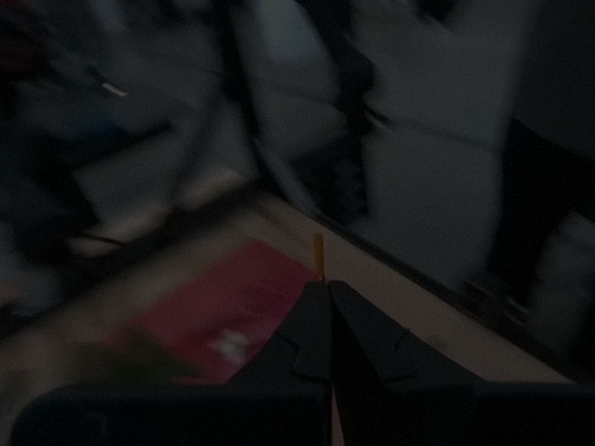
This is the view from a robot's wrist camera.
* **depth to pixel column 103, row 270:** 641mm
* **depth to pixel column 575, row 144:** 604mm
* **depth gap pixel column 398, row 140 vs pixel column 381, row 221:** 633mm
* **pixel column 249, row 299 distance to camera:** 546mm
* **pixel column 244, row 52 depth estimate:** 611mm
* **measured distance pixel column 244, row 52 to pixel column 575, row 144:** 517mm
